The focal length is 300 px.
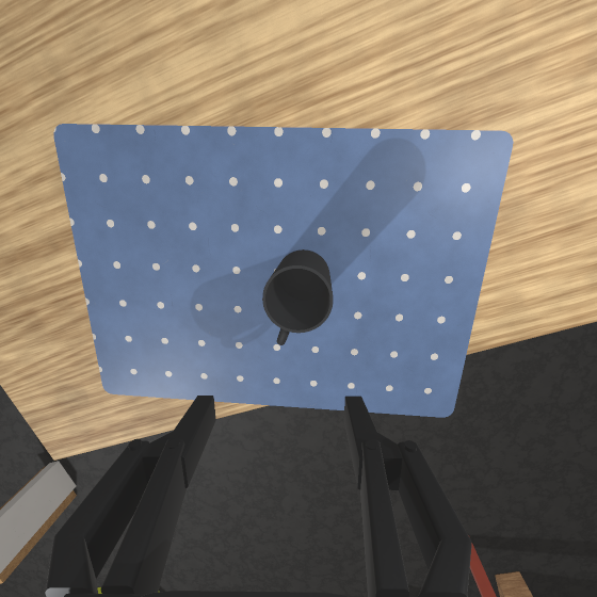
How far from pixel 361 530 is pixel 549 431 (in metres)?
0.939

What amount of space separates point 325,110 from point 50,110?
1.074 feet

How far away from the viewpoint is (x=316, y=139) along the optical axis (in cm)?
34.4

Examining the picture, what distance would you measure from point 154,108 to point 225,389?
0.382 meters

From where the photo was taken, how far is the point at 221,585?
1618 millimetres

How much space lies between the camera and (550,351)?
1.089 m

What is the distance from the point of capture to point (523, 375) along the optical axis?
1125 mm

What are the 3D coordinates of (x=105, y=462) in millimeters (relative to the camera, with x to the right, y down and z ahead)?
(-916, 775, 1406)

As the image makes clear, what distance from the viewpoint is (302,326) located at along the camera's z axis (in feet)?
1.021

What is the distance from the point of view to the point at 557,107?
1.045 feet

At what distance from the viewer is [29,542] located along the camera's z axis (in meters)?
1.250

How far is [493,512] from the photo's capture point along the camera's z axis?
4.373 ft

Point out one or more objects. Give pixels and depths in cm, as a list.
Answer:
- mug [299, 293]: 39.7 cm

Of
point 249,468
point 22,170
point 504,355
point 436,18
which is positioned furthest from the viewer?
point 249,468

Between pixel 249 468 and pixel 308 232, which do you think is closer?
pixel 308 232

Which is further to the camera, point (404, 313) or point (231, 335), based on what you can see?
point (231, 335)

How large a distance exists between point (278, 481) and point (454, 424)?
2.665 ft

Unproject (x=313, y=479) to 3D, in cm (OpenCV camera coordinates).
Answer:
(7.0, 82.0, 134.8)
